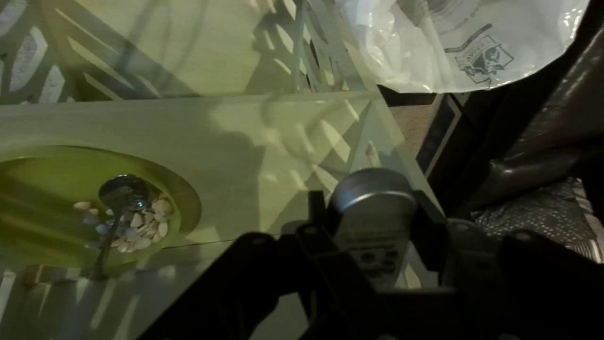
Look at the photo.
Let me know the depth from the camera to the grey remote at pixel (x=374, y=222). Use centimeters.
15.5 cm

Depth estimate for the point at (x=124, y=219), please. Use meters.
0.356 m

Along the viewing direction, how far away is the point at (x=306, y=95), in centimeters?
30.8 cm

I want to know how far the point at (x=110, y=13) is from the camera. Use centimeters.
51.0 cm

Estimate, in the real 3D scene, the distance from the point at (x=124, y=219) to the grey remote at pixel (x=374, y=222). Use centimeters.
29.6 cm

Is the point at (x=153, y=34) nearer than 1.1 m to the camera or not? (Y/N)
Y

